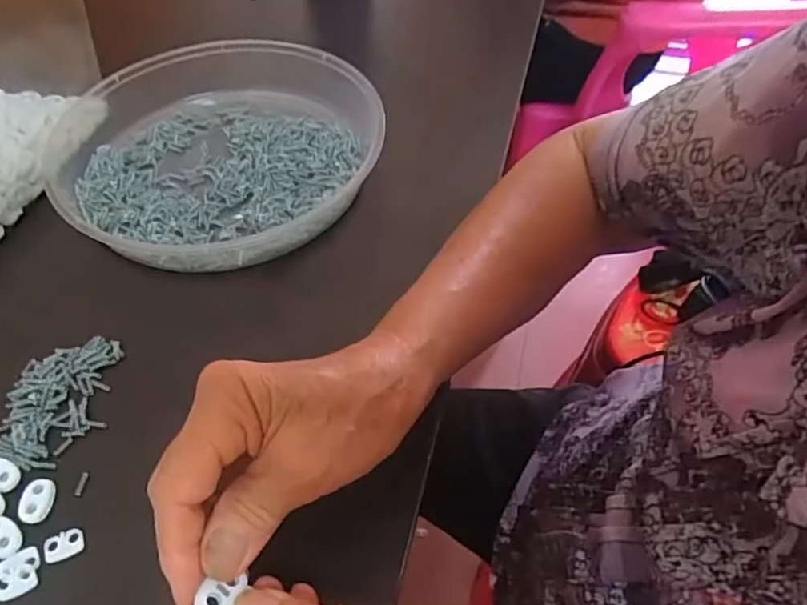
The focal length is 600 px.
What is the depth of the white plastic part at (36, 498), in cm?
30.4
